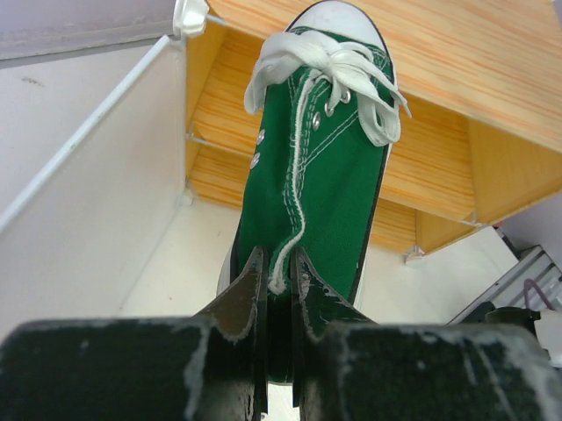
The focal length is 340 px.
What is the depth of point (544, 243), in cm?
69.4
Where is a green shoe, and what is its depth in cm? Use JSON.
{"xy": [325, 72], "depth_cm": 16.5}
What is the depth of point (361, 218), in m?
0.170
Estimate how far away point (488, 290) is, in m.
0.620
